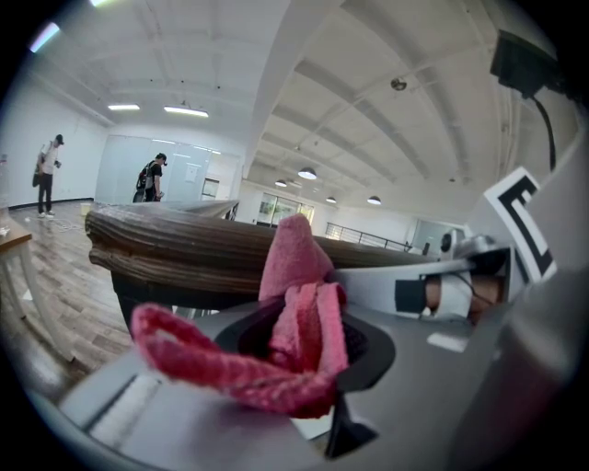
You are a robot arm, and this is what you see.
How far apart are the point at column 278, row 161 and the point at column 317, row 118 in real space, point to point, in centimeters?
324.5 centimeters
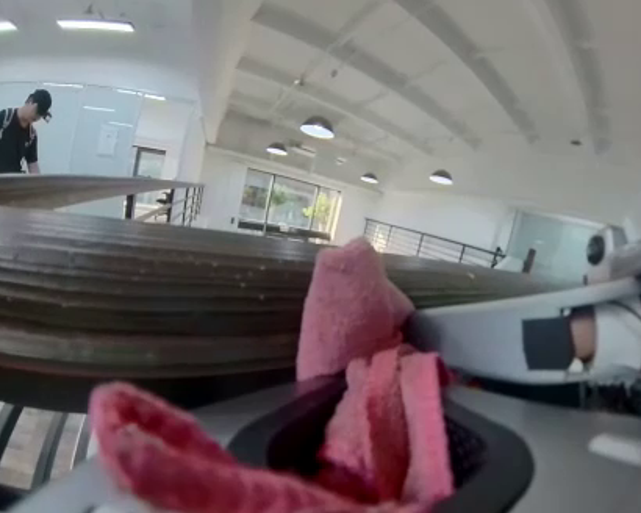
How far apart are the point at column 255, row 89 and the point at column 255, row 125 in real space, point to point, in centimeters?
159.1 centimeters
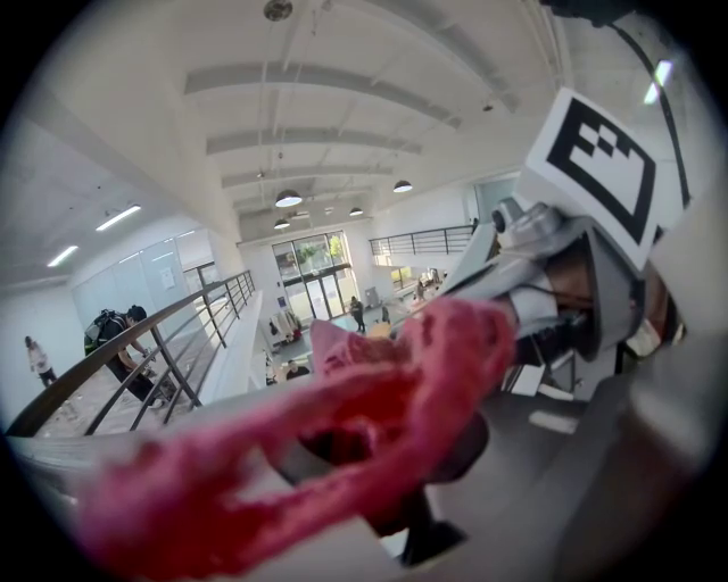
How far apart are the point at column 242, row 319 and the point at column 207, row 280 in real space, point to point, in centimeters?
442.9 centimeters
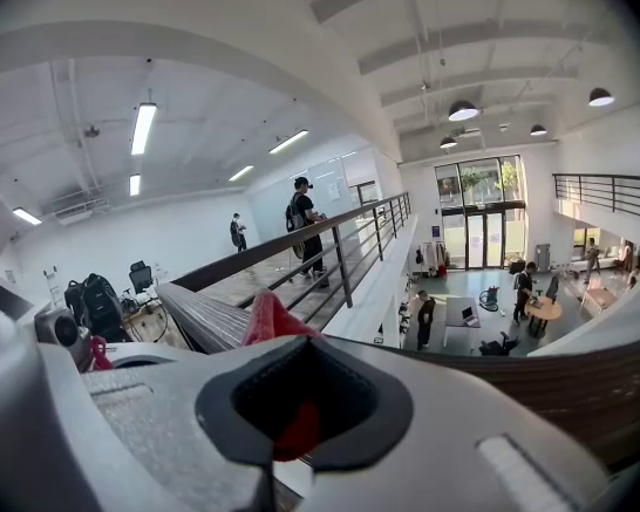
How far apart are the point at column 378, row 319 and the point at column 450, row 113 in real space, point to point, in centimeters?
313.5 centimeters
